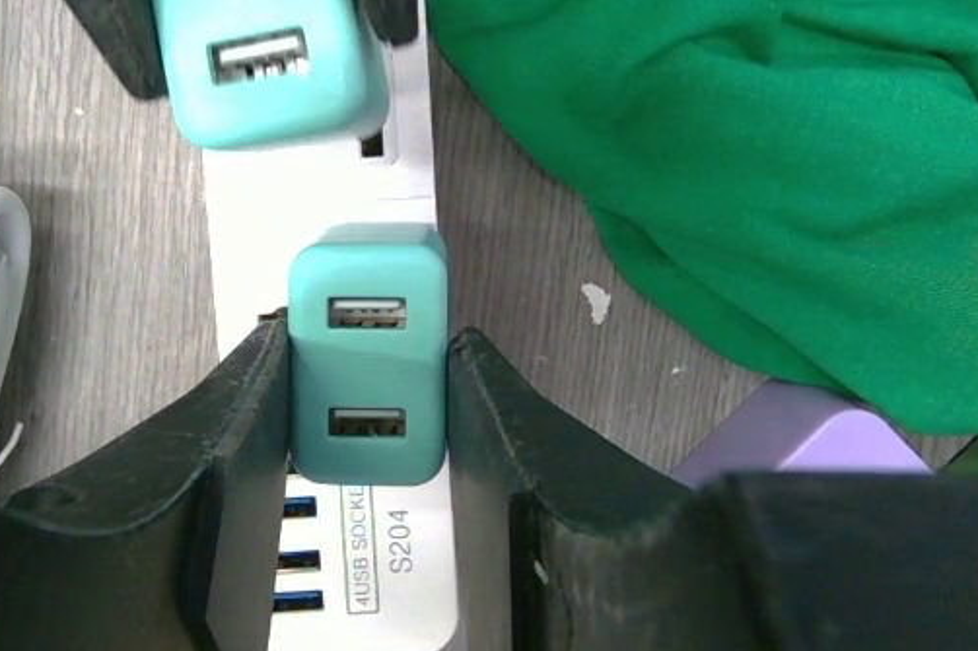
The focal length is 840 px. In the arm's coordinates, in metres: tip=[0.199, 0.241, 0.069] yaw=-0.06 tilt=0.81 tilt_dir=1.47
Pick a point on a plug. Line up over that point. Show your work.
Plug: at (275, 76)
Going straight down, the gripper lands at: (365, 343)
Offset right in the image ≈ -0.012 m
Offset up in the image ≈ 0.040 m
Image right, in the arm's axes = (cos(yaw), sin(yaw)) = (cos(-0.06), sin(-0.06)) = (0.998, -0.060)
Image up, in the arm's axes = (-sin(yaw), cos(yaw)) = (0.060, 0.998)
Move = offset right · image right + offset up · image up = -0.012 · (0.998, -0.060) + 0.040 · (0.060, 0.998) = (-0.010, 0.041) m
Target = tip + move = (0.199, 0.241) + (-0.010, 0.041) = (0.189, 0.282) m
Length of the move = √((-0.010)² + 0.041²) = 0.042 m
Lined up before moving (within 0.02 m)? 0.042 ≥ 0.02, so no
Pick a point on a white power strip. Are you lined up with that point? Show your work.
White power strip: at (286, 191)
Going straight down, the gripper lands at: (365, 343)
Offset right in the image ≈ -0.016 m
Offset up in the image ≈ 0.026 m
Image right, in the arm's axes = (cos(yaw), sin(yaw)) = (cos(-0.06), sin(-0.06)) = (0.998, -0.060)
Image up, in the arm's axes = (-sin(yaw), cos(yaw)) = (0.060, 0.998)
Move = offset right · image right + offset up · image up = -0.016 · (0.998, -0.060) + 0.026 · (0.060, 0.998) = (-0.014, 0.027) m
Target = tip + move = (0.199, 0.241) + (-0.014, 0.027) = (0.185, 0.268) m
Length of the move = √((-0.014)² + 0.027²) = 0.030 m
Lined up (within 0.02 m)? 0.030 ≥ 0.02, so no
